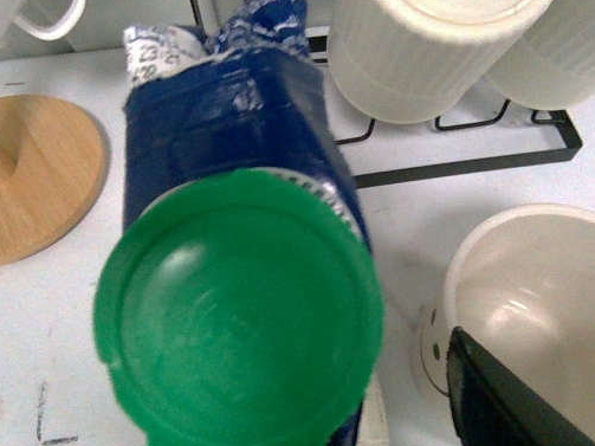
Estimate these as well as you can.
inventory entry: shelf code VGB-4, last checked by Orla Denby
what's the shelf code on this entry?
the shelf code is VGB-4.
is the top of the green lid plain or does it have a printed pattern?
plain, with a bit of shine
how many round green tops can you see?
just one
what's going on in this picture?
a blue container with a green top stands on a white surface, with white cups, a black wire rack and a round wooden piece around it.
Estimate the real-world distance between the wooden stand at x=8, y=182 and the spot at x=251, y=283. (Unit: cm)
28.8 centimetres
